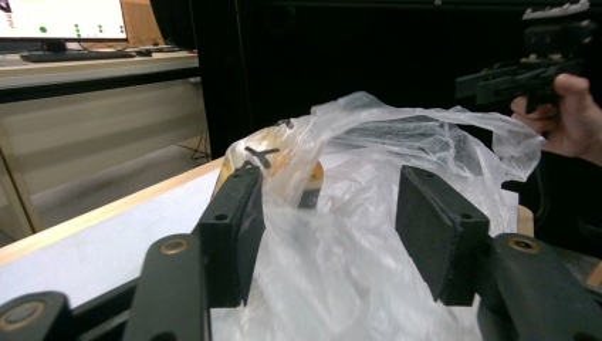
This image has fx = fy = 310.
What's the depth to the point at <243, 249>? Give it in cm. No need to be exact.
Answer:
8
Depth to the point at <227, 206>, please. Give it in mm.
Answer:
78
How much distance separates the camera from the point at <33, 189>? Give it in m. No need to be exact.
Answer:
1.31
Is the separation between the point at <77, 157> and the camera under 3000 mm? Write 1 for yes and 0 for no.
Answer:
1
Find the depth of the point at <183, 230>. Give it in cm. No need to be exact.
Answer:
43
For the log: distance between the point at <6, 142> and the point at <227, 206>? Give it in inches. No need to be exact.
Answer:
63
